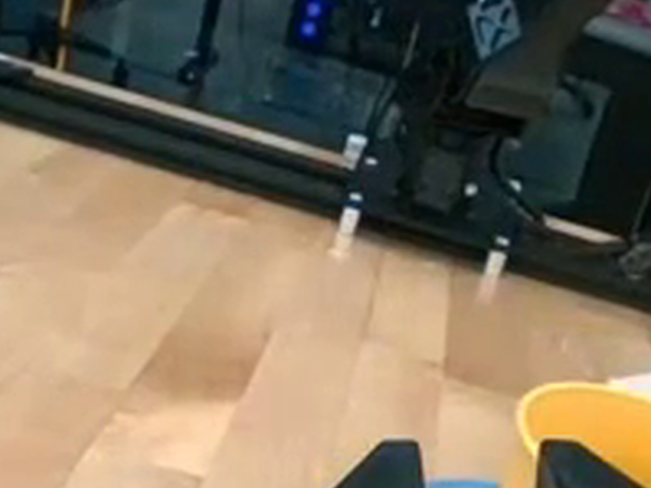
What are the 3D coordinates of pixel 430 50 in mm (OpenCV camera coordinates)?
(74, -134, 748)

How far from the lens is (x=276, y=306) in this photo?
25.44 inches

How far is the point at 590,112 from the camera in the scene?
129.8 cm

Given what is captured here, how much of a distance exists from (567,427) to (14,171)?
0.52m

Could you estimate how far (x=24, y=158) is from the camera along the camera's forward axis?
778mm

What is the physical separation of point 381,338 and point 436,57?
219 mm

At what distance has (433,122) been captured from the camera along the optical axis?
2.435 feet

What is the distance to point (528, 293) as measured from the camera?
2.583ft

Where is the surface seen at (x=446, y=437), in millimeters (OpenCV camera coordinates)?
(63, 101, 544)

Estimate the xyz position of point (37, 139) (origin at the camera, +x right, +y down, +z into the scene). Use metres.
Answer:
(-0.219, -0.079, 0.826)

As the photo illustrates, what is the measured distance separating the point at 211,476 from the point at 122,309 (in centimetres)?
15.7

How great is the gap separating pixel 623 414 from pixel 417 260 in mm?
472

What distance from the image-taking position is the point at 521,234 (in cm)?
82.1

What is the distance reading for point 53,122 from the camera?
2.739 ft

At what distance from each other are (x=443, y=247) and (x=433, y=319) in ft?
0.43

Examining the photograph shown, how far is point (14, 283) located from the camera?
1.908ft

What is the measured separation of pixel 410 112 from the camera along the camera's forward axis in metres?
0.76

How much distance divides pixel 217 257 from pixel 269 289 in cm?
5.1
